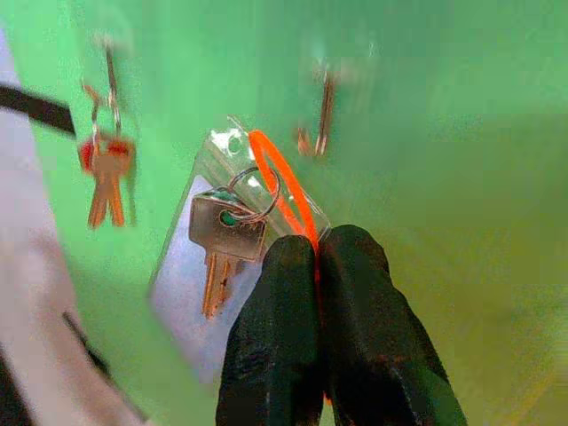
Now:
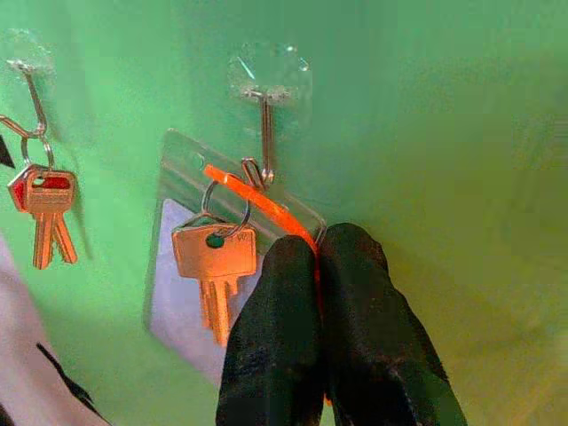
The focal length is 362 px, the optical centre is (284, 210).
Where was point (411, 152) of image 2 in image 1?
[460, 133]
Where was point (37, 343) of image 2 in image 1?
[64, 313]
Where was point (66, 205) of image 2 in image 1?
[123, 171]
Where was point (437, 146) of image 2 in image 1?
[486, 129]
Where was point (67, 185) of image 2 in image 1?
[127, 153]
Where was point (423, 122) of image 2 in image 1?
[475, 106]
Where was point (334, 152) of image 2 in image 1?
[387, 130]
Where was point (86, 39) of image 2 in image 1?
[168, 18]
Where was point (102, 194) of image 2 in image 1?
[156, 164]
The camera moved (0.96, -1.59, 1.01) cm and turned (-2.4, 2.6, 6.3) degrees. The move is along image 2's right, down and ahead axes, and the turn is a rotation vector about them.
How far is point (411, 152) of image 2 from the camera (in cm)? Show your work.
Match in image 1: (460, 133)
Lens distortion: small
Without the rotation = (460, 133) rotated by (2.4, -2.6, -6.3) degrees = (432, 101)
Shift in y = 101 - 152 = -51 px
Pixels from centre = 101 - 210 = -109 px
Depth = (focal length · move down - pixels from centre · move ahead) / shift = (362 · (-1.59) - (-109) · 1.01) / (-51) = (-575.58 - (-110.09)) / (-51) = -465.49 / (-51) = 9.1 cm
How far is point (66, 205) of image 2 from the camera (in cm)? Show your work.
Match in image 1: (123, 171)
Lens distortion: small
Without the rotation = (123, 171) rotated by (2.4, -2.6, -6.3) degrees = (98, 174)
Shift in x = 98 - 66 = 32 px
Pixels from centre = 98 - 284 = -186 px
Depth = (focal length · move right - pixels from centre · move ahead) / shift = (362 · 0.96 - (-186) · 1.01) / 32 = (347.52 - (-187.86)) / 32 = 535.38 / 32 = 16.7 cm
